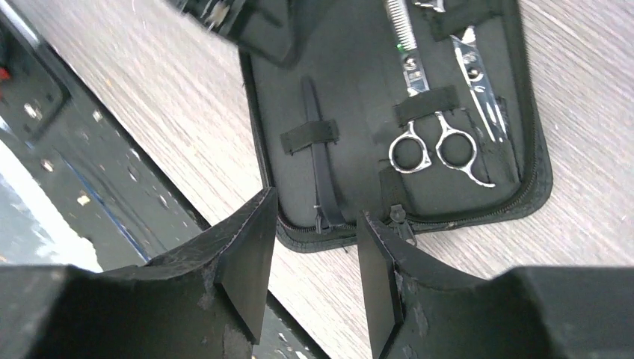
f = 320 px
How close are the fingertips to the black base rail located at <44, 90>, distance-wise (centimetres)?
The straight-line distance between the gripper tips and the black base rail located at <44, 90> is 32.0 centimetres.
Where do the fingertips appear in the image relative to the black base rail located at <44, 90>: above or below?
The fingertips appear below the black base rail located at <44, 90> in the image.
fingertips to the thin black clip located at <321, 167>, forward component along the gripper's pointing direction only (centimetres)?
Depth-wise, along the approach, the thin black clip located at <321, 167> lies in front of the fingers by 7.8 centimetres.
